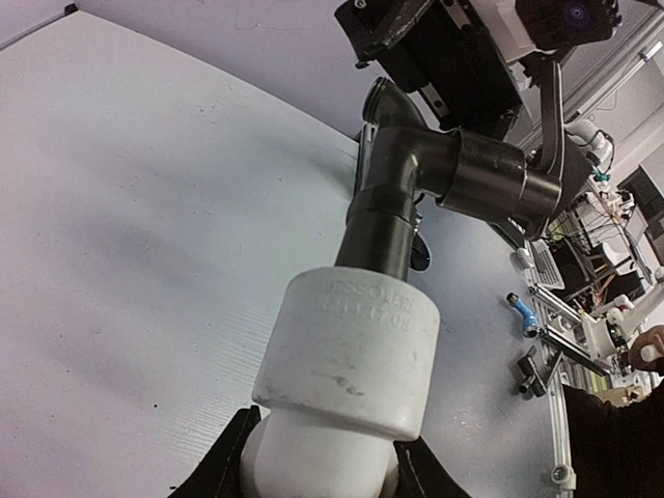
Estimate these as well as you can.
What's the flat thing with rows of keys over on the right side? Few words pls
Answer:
a keyboard
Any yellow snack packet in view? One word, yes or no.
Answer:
No
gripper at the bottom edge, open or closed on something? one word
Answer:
Closed
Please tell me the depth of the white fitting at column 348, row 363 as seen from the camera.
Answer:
2.4 inches.
